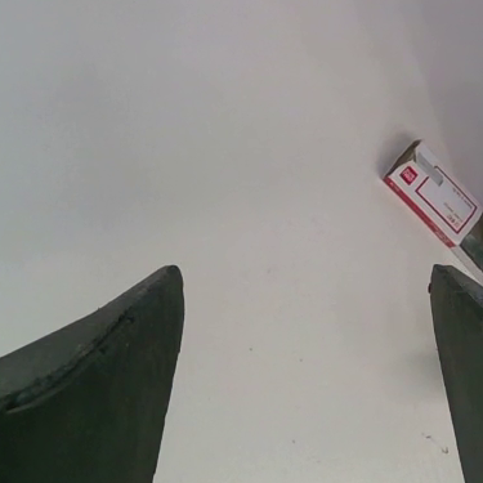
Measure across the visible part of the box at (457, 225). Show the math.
Actual size: about 3.7 cm
Opposite edges: (441, 241), (479, 206)
Size in the image = sqrt((479 - 441)^2 + (241 - 206)^2) = 52 px
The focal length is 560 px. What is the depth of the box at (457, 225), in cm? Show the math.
Distance from the camera = focal length * actual size / size in the image = 560 * 3.7 / 52 = 39.8 cm
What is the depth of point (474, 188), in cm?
41.0
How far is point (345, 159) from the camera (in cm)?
36.7
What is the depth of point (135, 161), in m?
0.305
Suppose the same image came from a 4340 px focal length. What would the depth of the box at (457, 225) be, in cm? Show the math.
Distance from the camera = focal length * actual size / size in the image = 4340 * 3.7 / 52 = 308.8 cm
